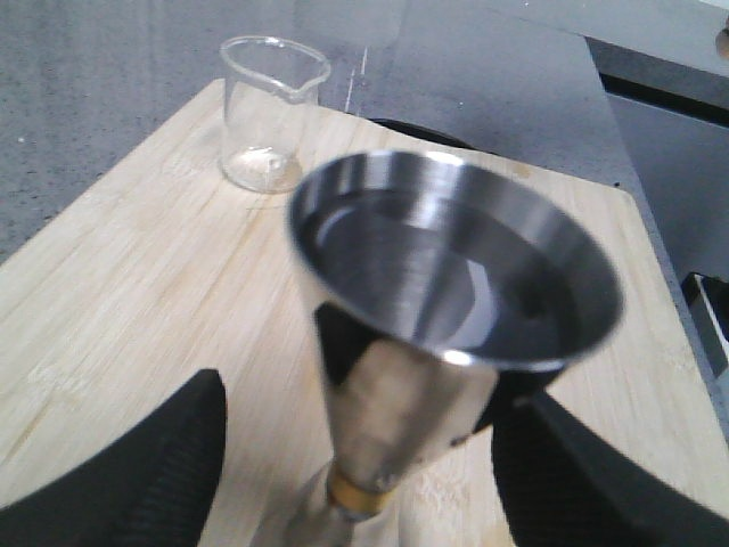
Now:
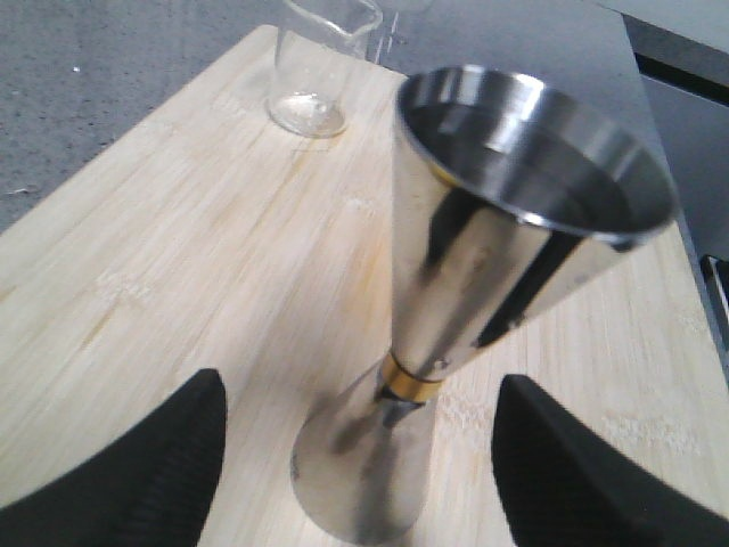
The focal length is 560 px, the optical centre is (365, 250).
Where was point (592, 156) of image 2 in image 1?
[531, 237]
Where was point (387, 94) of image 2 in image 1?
[348, 140]
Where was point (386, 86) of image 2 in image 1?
[347, 132]
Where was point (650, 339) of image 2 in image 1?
[636, 383]
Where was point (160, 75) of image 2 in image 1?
[110, 139]
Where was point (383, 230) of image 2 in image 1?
hidden
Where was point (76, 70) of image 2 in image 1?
[21, 140]
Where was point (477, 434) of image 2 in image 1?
[454, 517]
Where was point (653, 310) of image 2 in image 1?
[636, 350]
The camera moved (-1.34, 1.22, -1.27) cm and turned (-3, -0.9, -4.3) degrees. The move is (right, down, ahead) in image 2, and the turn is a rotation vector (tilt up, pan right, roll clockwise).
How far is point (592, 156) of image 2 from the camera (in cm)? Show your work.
Match in image 1: (531, 237)
Lens distortion: small
Without the rotation = (531, 237) rotated by (3, 0.9, 4.3) degrees = (543, 220)
Shift in y = 220 - 156 = 64 px
Pixels from centre = 220 - 250 = -30 px
Depth = (focal length * move down - pixels from centre * move ahead) / shift = (560 * 1.22 - (-30) * (-1.27)) / 64 = (683.2 - 38.1) / 64 = 645.1 / 64 = 10.1 cm
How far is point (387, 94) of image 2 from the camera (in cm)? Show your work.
Match in image 1: (348, 140)
Lens distortion: small
Without the rotation = (348, 140) rotated by (3, 0.9, 4.3) degrees = (366, 109)
Shift in x = 366 - 387 = -21 px
Pixels from centre = 366 - 365 = 1 px
Depth = (focal length * move right - pixels from centre * move ahead) / shift = (560 * (-1.34) - 1 * (-1.27)) / (-21) = (-750.4 - (-1.27)) / (-21) = -749.13 / (-21) = 35.7 cm
